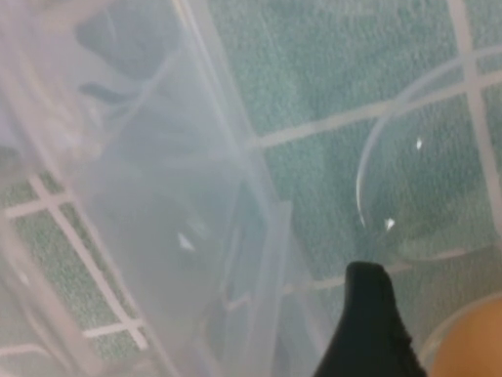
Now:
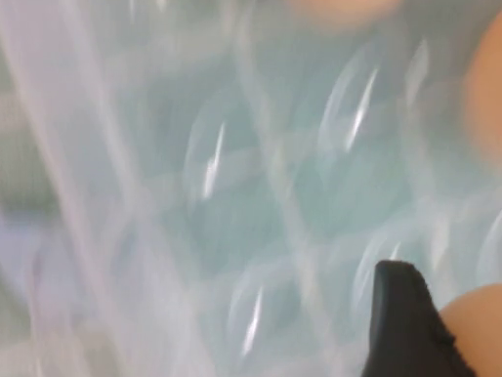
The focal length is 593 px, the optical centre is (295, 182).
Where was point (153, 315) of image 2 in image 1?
[197, 153]
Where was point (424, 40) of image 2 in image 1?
out of view
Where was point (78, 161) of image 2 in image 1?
out of view
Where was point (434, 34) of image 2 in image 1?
out of view
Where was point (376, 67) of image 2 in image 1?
out of view
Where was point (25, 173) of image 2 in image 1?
out of view
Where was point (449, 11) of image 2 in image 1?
out of view
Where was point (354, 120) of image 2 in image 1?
out of view
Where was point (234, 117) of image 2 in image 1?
out of view
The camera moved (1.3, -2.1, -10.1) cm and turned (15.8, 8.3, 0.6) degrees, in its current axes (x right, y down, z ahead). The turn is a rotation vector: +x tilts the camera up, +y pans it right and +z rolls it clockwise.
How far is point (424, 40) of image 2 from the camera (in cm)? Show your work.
Match in image 1: out of view, so can't triangulate
Depth by eye ≈ 19.5 cm
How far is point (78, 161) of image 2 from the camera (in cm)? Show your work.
Match in image 1: out of view, so can't triangulate
Depth by eye ≈ 20.6 cm
